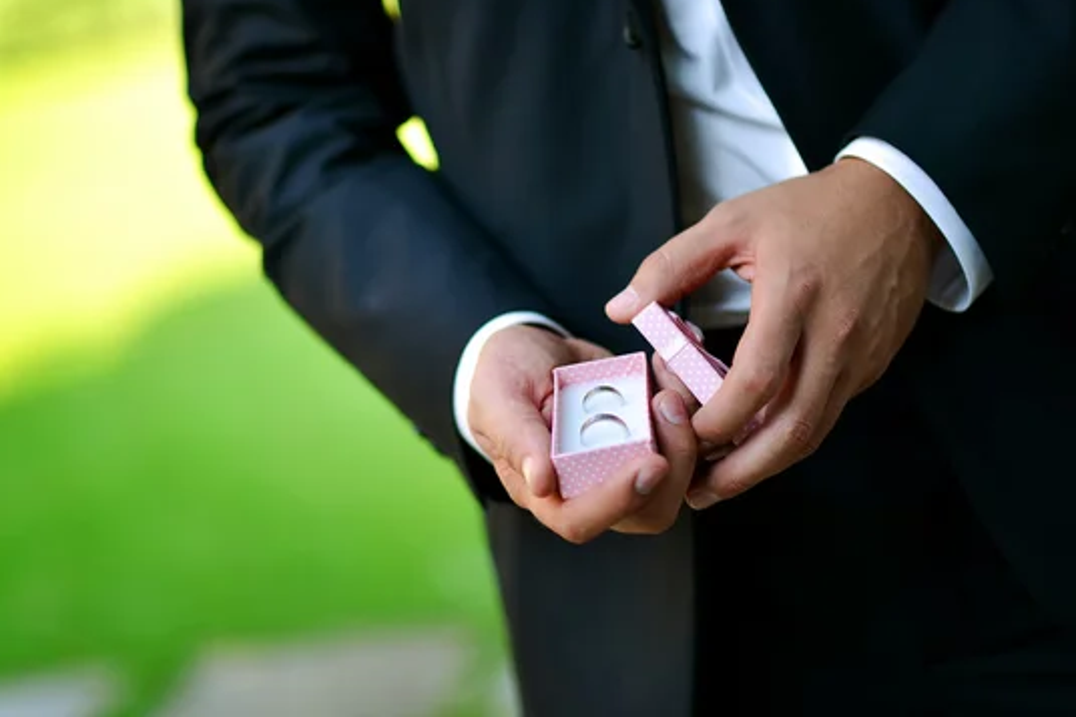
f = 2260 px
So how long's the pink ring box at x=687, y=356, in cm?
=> approx. 6.6 cm
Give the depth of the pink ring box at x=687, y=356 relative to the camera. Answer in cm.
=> approx. 90.5 cm
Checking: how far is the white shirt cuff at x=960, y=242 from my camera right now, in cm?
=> approx. 92.3 cm
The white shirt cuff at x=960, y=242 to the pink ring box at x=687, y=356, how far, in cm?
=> approx. 12.4 cm
